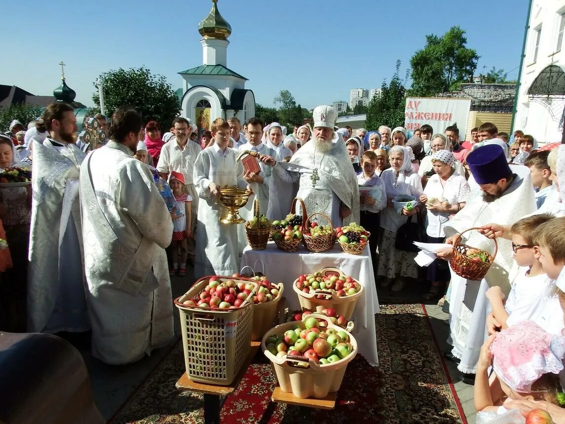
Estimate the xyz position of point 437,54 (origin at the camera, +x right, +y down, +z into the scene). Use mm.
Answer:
(22368, -22630, 54699)

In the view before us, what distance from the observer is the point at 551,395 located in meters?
1.62

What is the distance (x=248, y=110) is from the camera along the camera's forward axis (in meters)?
29.5

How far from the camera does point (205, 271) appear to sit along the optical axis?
202 inches

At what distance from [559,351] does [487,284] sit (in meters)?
1.77

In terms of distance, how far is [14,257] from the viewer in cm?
394

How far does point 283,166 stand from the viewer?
4.68 m

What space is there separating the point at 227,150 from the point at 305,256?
84.1 inches

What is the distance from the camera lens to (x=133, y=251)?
3.22 metres

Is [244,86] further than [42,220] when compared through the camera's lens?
Yes

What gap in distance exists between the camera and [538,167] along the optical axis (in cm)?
387

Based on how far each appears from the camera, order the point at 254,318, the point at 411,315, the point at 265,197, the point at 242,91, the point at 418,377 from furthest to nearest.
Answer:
the point at 242,91
the point at 265,197
the point at 411,315
the point at 418,377
the point at 254,318

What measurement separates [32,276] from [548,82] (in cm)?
1405

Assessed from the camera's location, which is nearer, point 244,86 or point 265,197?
point 265,197

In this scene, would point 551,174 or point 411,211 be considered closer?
point 551,174

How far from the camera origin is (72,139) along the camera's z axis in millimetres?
3744

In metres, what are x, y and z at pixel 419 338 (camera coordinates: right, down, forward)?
(1.48, 1.37, 4.11)

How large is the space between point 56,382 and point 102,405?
176cm

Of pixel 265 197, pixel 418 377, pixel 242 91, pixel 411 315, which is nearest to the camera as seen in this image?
pixel 418 377

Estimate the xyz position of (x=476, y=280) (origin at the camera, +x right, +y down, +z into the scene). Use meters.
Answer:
(1.61, 0.57, 3.16)

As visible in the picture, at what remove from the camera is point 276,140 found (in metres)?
6.89

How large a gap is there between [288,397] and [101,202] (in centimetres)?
211

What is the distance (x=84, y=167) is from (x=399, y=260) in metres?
4.26
